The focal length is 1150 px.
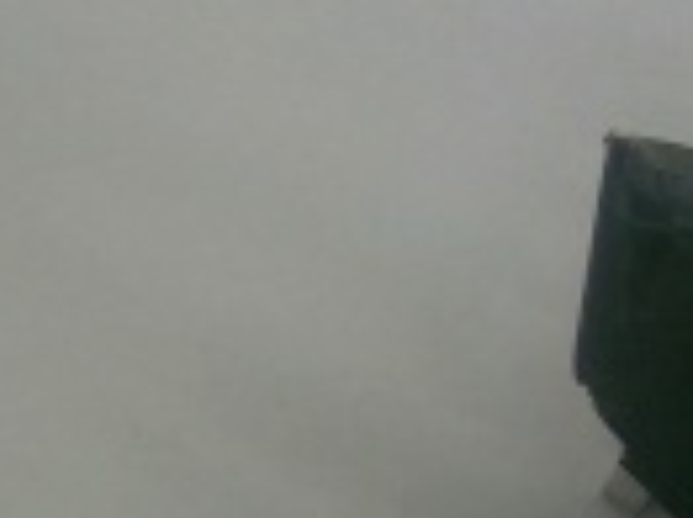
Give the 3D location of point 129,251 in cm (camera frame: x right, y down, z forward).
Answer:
(-4.2, -0.1, 21.8)

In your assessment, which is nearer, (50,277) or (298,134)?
(50,277)

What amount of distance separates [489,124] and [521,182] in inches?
0.64

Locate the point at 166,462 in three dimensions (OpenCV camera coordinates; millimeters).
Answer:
(-31, 34, 193)

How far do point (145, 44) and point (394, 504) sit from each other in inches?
4.68

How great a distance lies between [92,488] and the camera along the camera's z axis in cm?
18.8

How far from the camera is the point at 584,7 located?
10.70 inches

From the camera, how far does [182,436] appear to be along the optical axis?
0.20 metres

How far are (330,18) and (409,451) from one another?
0.357 ft

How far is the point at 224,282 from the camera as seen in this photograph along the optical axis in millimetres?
217

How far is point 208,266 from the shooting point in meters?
0.22

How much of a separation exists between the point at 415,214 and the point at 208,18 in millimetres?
70

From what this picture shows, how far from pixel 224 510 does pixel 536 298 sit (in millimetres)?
72

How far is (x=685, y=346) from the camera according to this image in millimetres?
95

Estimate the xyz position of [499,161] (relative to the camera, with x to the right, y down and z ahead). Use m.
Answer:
(0.030, -0.020, 0.241)

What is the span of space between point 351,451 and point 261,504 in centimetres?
1.8

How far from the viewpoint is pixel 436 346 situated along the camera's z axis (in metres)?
0.21

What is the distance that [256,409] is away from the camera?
0.659 feet

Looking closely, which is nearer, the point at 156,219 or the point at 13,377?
the point at 13,377

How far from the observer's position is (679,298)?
3.73 inches

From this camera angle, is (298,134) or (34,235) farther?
(298,134)
